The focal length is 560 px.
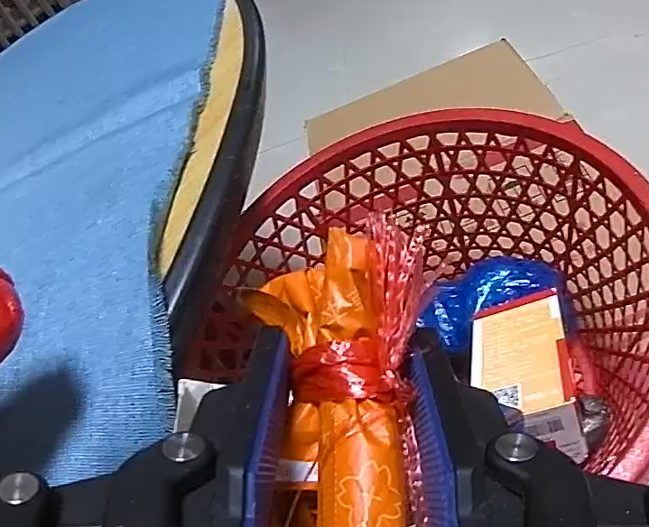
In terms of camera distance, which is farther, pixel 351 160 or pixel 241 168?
pixel 351 160

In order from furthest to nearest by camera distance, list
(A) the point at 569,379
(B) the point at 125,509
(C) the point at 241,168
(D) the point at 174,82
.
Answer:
(D) the point at 174,82 > (C) the point at 241,168 > (A) the point at 569,379 > (B) the point at 125,509

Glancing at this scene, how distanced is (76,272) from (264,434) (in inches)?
8.66

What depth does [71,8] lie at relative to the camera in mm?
668

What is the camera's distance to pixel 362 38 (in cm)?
146.1

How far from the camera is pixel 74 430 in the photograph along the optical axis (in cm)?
21.0

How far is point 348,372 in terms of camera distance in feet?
0.350

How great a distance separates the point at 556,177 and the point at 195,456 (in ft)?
0.833

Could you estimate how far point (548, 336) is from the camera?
24.8 cm

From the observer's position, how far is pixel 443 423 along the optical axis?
0.090m

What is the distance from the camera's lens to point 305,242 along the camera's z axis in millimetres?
329

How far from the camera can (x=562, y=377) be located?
0.224 meters

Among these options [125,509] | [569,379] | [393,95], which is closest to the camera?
[125,509]

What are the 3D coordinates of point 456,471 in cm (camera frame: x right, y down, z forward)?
(1.9, 3.2, 7.8)

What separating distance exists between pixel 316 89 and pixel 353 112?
3.042 ft

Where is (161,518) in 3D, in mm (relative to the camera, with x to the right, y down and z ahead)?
(-22, 35, 67)

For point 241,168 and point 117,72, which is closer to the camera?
point 241,168

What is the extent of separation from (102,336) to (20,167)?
24.4cm

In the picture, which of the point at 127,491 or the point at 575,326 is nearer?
the point at 127,491

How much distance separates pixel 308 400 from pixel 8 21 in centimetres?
238.1

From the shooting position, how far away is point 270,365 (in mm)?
107

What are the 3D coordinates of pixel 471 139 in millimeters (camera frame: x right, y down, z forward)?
(84, -69, 302)

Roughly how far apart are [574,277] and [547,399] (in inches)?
4.46
